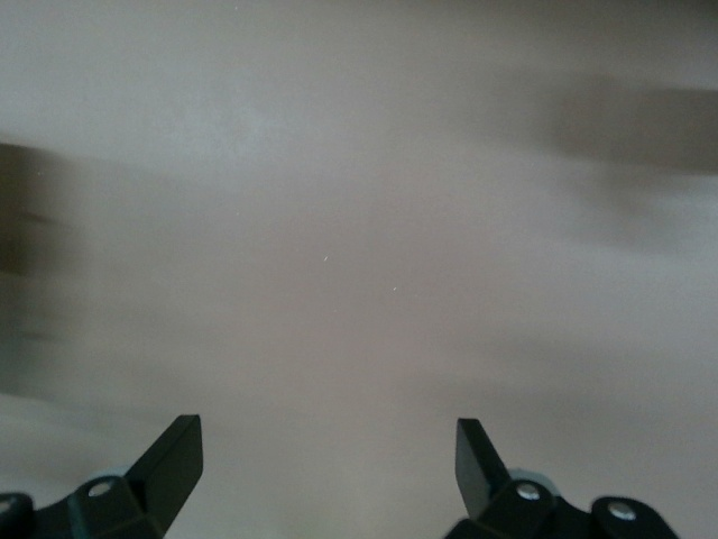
Estimate how far from the lens the surface at (27,262) is. In centimetres, please. Just the number.
=> 60.6
Need to know if the surface at (72,506) is further from the camera than the surface at (430,164).
=> no
Depth to the surface at (617,92), please. In centimetres, please. Just the number.
=> 52.0
How much farther away does the surface at (375,465) sit than the surface at (671,111)? In centimetres, please. Just the number.
=> 9.1
Depth reading at the surface at (298,78)? In centimetres, please. Just the number.
=> 54.5
How much distance lies between the surface at (298,78) and the surface at (27,262), point to point? In centimetres, please. Just the number.
=> 45.9
